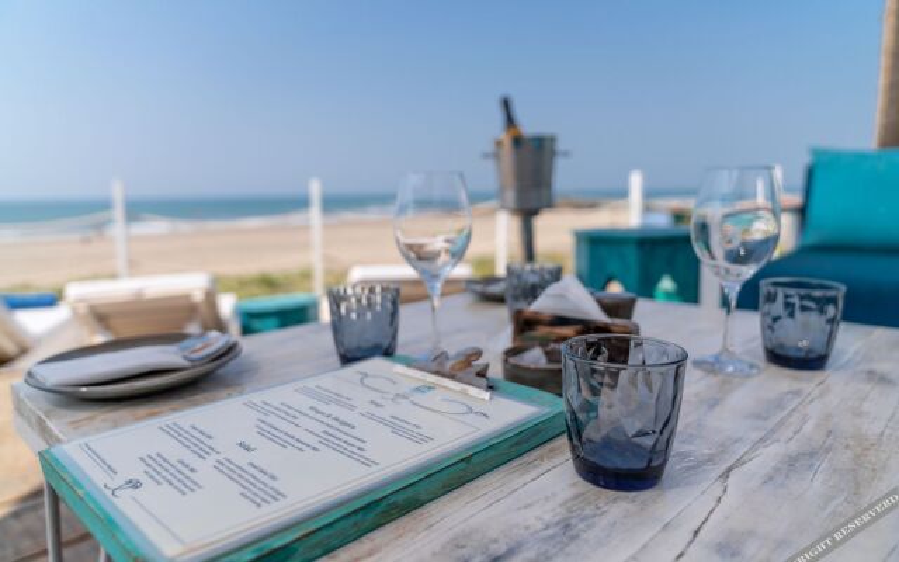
* **deeper of the small blue glass at (621, 406) and the stacked plate at (143, 378):** stacked plate
* **the folded napkin at (132, 361) distance from the stacked plate at (143, 378) (cm):** 2.2
* **proximity winner the spot at pixel (84, 394) vs the wine glass at (735, 242):** spot at pixel (84, 394)
